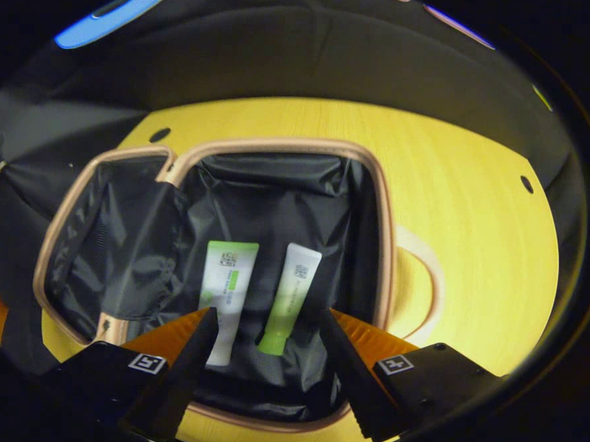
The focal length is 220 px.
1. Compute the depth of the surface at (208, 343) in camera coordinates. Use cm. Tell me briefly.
Roughly 10 cm from the viewpoint.
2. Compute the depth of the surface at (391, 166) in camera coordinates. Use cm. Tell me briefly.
Roughly 29 cm from the viewpoint.
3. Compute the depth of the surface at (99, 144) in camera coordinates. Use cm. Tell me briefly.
Roughly 33 cm from the viewpoint.
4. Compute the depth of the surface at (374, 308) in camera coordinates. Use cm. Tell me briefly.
Roughly 14 cm from the viewpoint.
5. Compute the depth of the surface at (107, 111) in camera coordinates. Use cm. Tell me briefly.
Roughly 28 cm from the viewpoint.
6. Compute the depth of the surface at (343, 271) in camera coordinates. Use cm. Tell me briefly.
Roughly 20 cm from the viewpoint.
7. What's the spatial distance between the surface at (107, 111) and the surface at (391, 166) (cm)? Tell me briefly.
Approximately 61 cm.
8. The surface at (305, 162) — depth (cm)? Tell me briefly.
23 cm or so.
